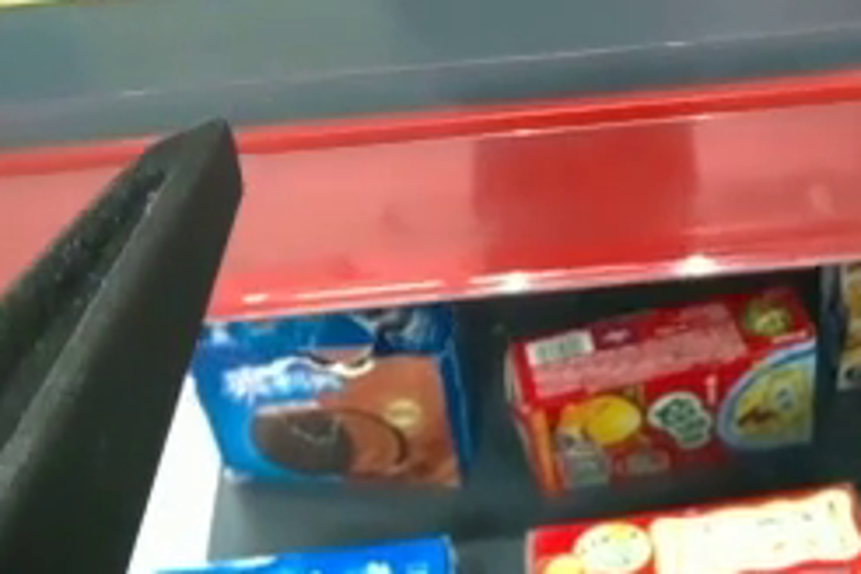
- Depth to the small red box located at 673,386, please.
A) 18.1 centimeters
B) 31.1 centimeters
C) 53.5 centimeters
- C
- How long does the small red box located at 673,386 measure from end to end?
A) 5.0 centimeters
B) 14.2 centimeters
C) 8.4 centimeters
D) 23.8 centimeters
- B
